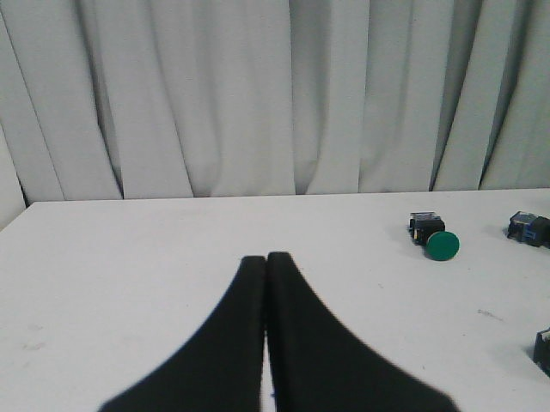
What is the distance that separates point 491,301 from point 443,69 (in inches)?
12.95

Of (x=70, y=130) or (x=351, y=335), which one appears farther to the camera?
(x=70, y=130)

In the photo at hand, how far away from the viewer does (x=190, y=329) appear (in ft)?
1.37

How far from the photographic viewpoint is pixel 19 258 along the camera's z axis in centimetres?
53.8

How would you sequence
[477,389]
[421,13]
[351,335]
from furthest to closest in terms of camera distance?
[421,13] > [477,389] > [351,335]

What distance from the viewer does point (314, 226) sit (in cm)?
59.9

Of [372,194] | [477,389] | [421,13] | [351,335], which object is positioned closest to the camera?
[351,335]

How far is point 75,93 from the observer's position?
1.954 feet

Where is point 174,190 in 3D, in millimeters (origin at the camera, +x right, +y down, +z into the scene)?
(-164, 5, 679)

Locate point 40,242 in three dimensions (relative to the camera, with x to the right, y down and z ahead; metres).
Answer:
(-0.317, 0.075, 0.574)

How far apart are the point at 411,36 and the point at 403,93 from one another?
7.8cm

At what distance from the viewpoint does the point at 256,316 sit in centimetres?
8.5

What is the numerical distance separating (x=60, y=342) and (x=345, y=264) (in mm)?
313

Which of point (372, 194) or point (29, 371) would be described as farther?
point (372, 194)

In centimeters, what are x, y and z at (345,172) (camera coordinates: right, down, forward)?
(11.1, -2.2, 67.3)

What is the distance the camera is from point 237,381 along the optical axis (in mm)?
64

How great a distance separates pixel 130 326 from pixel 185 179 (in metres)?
0.29

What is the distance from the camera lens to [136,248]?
0.56m

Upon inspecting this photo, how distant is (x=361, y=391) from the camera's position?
0.06m

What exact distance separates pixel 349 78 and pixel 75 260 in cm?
43.7

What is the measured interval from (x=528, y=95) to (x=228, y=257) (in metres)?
0.49

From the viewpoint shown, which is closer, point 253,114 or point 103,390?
point 103,390

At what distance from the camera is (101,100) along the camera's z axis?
61.8 centimetres
